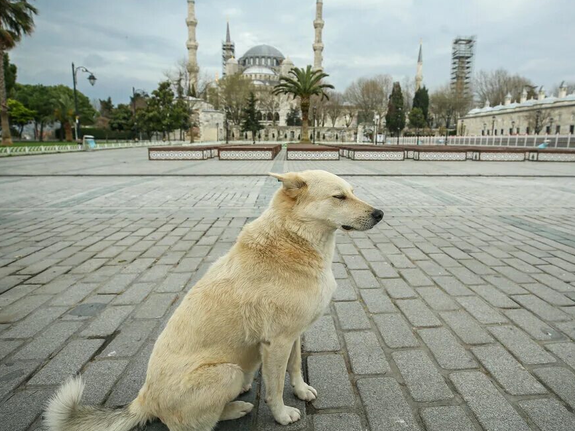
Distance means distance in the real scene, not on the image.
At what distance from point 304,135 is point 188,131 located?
4139 centimetres

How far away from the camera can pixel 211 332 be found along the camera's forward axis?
179 centimetres

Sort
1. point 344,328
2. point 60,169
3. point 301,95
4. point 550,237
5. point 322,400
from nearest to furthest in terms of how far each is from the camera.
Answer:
1. point 322,400
2. point 344,328
3. point 550,237
4. point 60,169
5. point 301,95

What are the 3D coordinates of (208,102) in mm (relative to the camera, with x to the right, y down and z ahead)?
(-13080, -19220, 58754)

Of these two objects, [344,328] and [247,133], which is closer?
[344,328]

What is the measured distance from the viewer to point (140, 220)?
6552mm

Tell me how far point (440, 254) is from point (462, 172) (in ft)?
40.1

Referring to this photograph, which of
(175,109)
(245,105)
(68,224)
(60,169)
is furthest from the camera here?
(245,105)

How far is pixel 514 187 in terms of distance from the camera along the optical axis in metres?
10.4

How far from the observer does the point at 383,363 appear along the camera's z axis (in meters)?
2.36

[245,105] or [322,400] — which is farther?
[245,105]

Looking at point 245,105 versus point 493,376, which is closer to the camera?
point 493,376

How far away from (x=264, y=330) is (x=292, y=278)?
301 millimetres

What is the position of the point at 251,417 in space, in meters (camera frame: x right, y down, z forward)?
(-0.20, 1.16, 2.04)

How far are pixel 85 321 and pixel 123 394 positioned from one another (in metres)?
1.13

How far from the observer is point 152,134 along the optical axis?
69.0 meters

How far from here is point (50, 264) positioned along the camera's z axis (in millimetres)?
4439

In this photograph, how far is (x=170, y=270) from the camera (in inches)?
162

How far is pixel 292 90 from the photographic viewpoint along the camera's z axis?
34.0 meters

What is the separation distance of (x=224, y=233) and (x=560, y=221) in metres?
6.25

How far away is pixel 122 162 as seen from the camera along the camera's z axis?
20.2m

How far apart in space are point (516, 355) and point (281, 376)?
5.78 feet

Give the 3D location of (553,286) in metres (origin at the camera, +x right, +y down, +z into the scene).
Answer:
(2.85, 0.76, 3.42)
